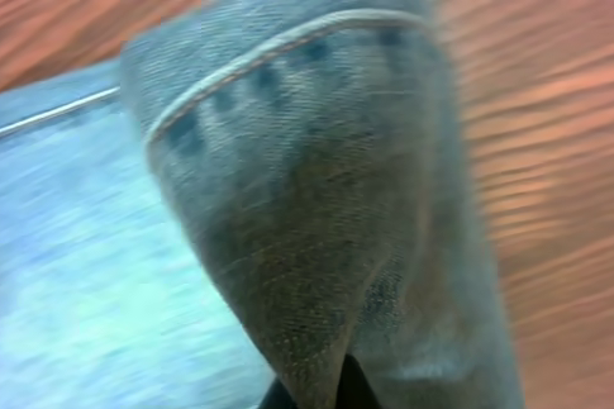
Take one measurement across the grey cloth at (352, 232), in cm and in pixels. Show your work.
Real span ≈ 13.9 cm
Edges: (204, 266), (474, 205)
Apparent span = sqrt((474 - 204)^2 + (266 - 205)^2) = 277 px
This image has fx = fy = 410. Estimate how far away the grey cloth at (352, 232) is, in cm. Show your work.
Distance from the camera = focal length * real span / apparent span = 410 * 13.9 / 277 = 20.6 cm
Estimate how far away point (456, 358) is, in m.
0.21
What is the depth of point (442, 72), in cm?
18.7
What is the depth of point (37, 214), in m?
0.22
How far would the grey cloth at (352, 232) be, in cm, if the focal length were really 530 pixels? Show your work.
Distance from the camera = focal length * real span / apparent span = 530 * 13.9 / 277 = 26.6 cm
